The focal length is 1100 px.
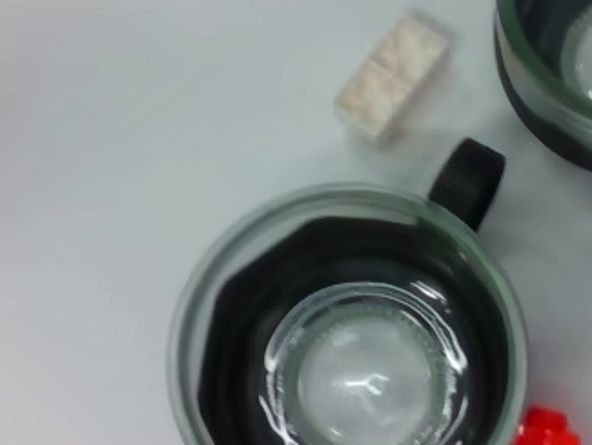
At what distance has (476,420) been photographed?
25.9 cm

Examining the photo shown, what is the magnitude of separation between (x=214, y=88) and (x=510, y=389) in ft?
0.40

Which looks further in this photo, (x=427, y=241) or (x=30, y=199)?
(x=30, y=199)

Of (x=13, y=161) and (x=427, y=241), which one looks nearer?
(x=427, y=241)

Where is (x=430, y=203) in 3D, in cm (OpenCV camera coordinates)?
(3.1, -0.4, 25.0)

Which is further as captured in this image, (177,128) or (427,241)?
(177,128)

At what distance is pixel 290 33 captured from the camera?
0.31 meters

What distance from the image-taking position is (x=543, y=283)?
0.911 feet

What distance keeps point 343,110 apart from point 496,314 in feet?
0.24

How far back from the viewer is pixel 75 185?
0.30 m

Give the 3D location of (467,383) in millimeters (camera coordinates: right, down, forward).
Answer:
(41, 39, 266)

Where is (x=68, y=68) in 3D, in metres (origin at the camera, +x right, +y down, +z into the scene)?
(-0.064, -0.043, 0.312)

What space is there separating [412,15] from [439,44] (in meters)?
0.01

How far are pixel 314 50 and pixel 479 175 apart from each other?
7.1 cm

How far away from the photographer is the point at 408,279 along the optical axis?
0.27 metres

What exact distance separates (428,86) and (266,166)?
0.05 metres

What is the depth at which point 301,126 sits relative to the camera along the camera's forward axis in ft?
0.98

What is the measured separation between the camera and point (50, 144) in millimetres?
307

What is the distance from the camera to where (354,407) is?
0.28 m

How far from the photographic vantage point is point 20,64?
315 millimetres
